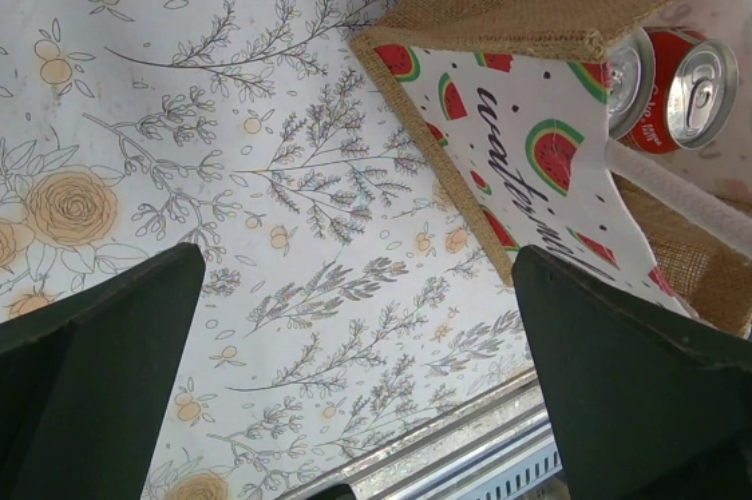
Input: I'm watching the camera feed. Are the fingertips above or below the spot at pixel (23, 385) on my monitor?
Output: above
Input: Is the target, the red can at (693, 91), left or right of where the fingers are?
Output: right
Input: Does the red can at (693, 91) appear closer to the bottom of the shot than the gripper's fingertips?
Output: no
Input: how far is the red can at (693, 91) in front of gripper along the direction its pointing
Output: 0.114 metres
